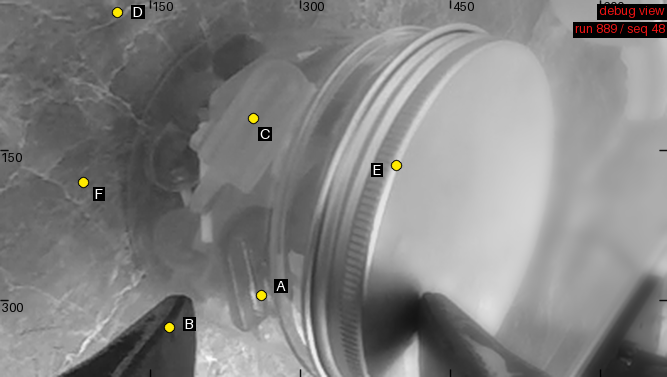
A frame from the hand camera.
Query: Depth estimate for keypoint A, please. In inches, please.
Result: About 5.5 inches.
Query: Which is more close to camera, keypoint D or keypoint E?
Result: Keypoint E.
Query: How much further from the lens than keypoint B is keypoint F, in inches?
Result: About 1.4 inches.
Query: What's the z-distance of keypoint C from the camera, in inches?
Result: About 5.8 inches.
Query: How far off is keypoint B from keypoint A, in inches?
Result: About 0.9 inches.
